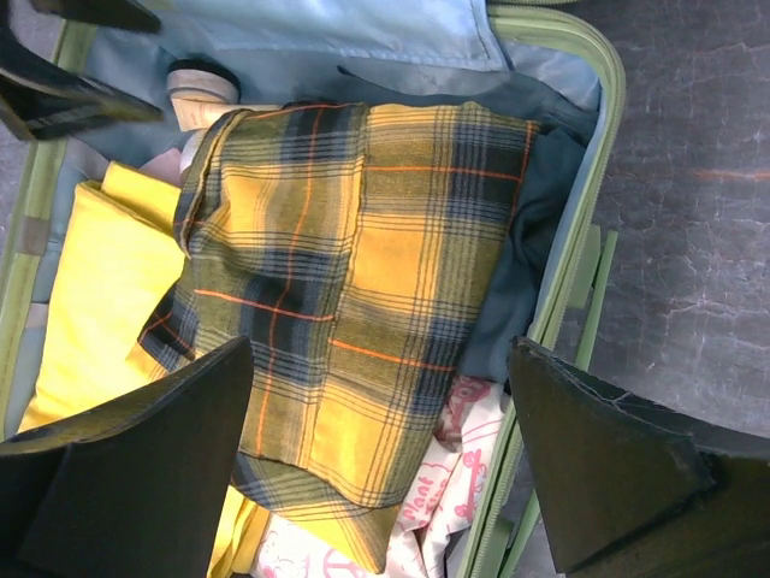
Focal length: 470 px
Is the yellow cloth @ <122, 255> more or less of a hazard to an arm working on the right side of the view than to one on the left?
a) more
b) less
b
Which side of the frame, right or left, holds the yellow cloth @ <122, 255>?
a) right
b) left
b
